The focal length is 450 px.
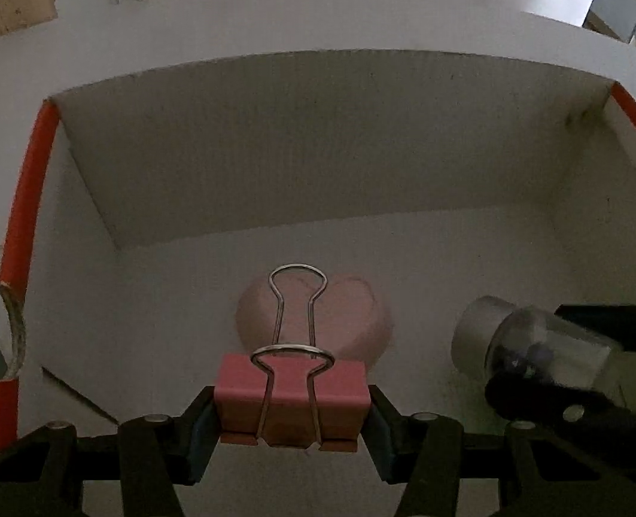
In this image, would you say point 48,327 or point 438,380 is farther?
point 438,380

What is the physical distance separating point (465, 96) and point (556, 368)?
13.1cm

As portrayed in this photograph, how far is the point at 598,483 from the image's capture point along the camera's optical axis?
6.1 cm

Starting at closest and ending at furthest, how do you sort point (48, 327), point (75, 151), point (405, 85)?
point (48, 327) → point (75, 151) → point (405, 85)

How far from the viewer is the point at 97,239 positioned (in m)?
0.193

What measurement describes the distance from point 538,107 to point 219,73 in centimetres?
16.2

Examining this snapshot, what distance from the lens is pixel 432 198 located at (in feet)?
0.831

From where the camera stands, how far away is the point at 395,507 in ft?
0.567

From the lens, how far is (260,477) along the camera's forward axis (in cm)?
17.6

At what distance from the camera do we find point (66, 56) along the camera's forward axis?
1.117ft

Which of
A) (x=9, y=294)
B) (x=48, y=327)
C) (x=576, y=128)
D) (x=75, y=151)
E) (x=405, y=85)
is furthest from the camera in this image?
(x=576, y=128)

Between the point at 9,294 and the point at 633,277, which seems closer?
the point at 9,294

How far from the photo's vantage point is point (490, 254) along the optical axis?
248mm

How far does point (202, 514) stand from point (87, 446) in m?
0.105

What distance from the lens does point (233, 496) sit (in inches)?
6.70

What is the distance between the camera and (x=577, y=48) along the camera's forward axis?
0.424m

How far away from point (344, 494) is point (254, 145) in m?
0.159

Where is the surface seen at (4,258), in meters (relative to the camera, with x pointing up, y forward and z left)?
(0.001, 0.107, 0.091)

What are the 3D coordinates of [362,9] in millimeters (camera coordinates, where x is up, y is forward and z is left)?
(250, 401, -48)

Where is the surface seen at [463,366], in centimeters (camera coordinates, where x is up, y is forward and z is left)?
(-4.4, 17.7, -6.1)

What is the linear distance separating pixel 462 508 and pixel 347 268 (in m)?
0.134

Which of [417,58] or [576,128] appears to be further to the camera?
[576,128]

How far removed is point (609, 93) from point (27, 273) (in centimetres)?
27.5
